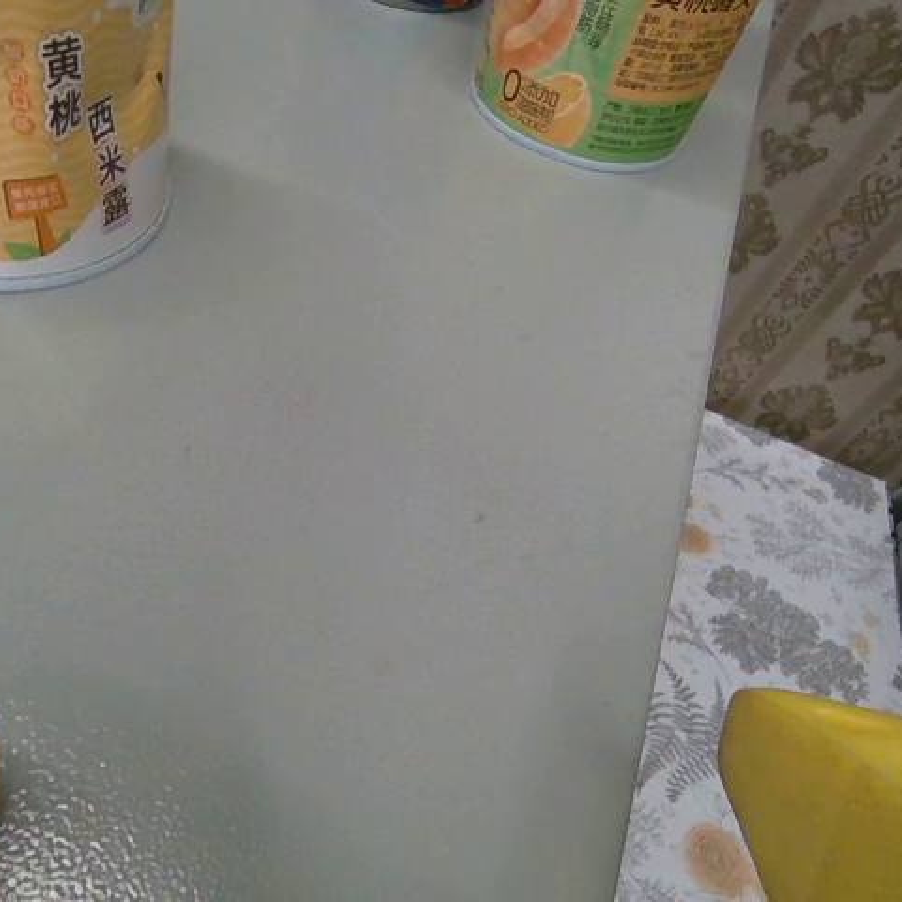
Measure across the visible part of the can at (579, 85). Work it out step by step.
True span ≈ 7.1 cm
Opposite edges: (474, 85), (711, 85)
Span in pixels = 711 − 474 = 237 px
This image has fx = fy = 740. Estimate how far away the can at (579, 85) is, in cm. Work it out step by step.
Distance = focal length × true span ÷ span in pixels = 740 × 7.1 ÷ 237 = 22.2 cm
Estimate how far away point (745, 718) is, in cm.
8.9
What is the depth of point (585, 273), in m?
0.193
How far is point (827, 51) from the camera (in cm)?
48.3
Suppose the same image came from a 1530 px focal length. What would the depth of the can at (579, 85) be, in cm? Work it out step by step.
Distance = focal length × true span ÷ span in pixels = 1530 × 7.1 ÷ 237 = 45.8 cm
